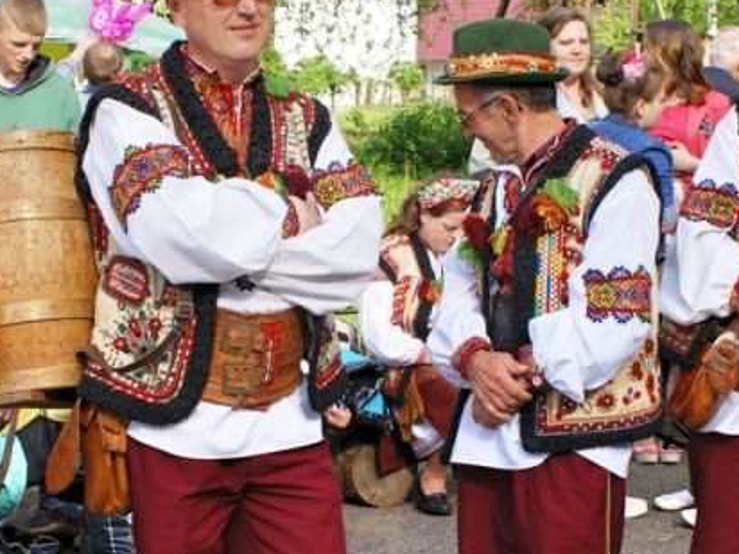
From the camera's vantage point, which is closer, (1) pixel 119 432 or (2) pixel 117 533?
(1) pixel 119 432

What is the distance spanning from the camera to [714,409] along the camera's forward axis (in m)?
4.33

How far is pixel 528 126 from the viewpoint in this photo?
418 cm

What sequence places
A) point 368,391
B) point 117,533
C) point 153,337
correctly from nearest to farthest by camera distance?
point 153,337, point 117,533, point 368,391

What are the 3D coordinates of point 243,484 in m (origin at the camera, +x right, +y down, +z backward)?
(-0.31, 0.50, -3.80)

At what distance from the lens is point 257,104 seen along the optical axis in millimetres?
3860

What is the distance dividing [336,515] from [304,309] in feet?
1.70

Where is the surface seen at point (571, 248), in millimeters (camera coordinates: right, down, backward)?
(525, -75, -4117)

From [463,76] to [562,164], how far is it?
0.35 m

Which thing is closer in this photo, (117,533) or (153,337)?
(153,337)

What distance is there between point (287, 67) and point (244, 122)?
19.4m

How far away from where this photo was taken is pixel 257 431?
3.74 metres

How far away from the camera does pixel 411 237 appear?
7.36 metres

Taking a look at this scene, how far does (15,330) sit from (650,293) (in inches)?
63.4

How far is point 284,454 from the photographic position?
150 inches

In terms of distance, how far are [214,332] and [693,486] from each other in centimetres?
160

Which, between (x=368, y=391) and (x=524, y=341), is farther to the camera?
(x=368, y=391)

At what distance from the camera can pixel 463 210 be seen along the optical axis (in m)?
7.32

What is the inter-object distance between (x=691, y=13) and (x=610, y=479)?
22.6 metres

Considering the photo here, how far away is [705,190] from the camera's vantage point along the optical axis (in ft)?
14.5

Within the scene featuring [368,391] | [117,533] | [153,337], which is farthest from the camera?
[368,391]

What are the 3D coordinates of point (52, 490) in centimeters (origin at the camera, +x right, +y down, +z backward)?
(-76, 52, -379)

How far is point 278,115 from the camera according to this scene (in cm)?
389
